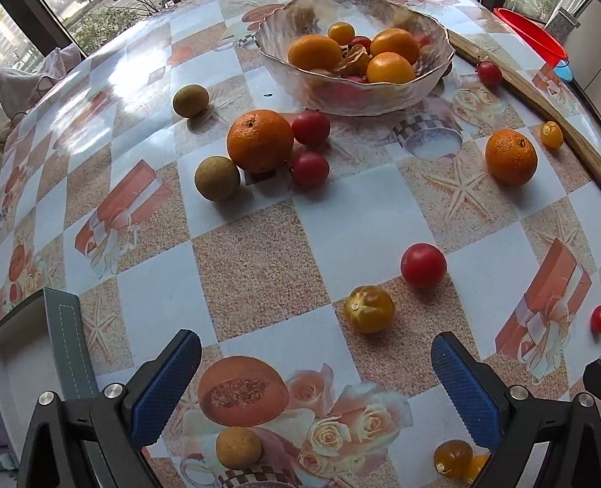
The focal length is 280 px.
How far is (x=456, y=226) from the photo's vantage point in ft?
0.463

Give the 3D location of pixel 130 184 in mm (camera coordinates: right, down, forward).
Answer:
(-130, -46, 179)

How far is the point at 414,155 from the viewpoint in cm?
15.6

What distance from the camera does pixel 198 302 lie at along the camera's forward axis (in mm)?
149

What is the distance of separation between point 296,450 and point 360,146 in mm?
183

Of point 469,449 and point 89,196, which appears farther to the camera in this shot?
point 89,196

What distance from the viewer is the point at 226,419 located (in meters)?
0.129

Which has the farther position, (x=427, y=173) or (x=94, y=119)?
(x=94, y=119)

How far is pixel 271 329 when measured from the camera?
0.140 metres

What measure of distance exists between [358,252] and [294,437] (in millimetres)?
108

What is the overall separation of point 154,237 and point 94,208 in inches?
3.15

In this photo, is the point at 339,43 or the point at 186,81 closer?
the point at 339,43

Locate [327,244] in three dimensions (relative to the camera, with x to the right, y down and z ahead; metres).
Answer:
(0.015, 0.000, 0.148)

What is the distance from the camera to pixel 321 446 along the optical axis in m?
0.119

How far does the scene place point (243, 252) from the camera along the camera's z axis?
15.3 cm

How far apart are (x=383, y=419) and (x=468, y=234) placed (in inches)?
4.47

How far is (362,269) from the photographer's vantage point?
14.2 centimetres

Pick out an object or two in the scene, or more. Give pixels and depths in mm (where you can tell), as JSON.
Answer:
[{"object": "large orange", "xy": [260, 147], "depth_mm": 140}, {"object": "yellow-brown tomato", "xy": [369, 308], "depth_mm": 118}, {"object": "glass bowl", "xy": [267, 42]}, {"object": "red tomato", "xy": [423, 265], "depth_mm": 122}, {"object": "table", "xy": [357, 215], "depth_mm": 150}, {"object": "grey box", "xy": [65, 341]}]
